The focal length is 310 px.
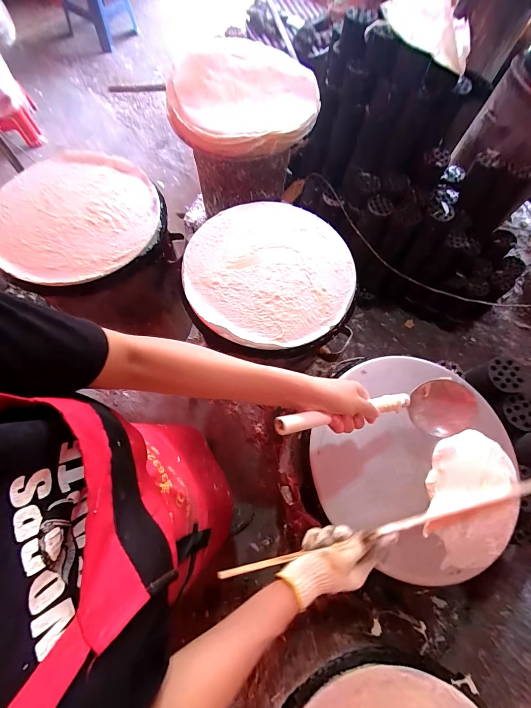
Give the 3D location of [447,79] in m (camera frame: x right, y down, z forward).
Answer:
(0.615, -0.928, 1.055)

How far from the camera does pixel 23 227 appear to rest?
68.3 centimetres

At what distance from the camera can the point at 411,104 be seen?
1153 millimetres

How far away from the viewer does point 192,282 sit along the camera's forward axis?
668mm

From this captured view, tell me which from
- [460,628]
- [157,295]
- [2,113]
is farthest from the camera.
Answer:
[2,113]

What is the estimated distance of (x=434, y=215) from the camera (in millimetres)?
1203

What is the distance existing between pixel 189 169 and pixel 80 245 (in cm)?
164.0

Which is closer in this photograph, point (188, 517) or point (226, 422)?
point (188, 517)

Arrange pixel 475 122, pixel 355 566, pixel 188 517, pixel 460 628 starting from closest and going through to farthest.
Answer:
pixel 355 566 < pixel 188 517 < pixel 460 628 < pixel 475 122

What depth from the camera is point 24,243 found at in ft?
2.185

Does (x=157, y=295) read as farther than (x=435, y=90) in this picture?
No

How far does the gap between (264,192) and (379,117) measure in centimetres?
66.8

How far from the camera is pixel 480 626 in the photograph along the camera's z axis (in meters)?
1.114

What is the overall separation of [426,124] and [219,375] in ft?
4.723

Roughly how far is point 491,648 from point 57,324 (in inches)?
62.35

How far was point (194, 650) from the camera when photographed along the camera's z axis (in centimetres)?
35.6

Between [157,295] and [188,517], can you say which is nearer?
[188,517]

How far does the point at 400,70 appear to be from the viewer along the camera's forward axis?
3.455ft

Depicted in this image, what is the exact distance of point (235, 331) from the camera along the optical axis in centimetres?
63.2

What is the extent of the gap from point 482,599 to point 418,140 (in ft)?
5.987

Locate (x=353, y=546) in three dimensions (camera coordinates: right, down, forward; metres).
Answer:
(0.119, 0.261, 0.423)

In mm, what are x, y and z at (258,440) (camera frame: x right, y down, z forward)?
(-33, 386, 1389)

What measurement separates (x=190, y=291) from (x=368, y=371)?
39.9 centimetres
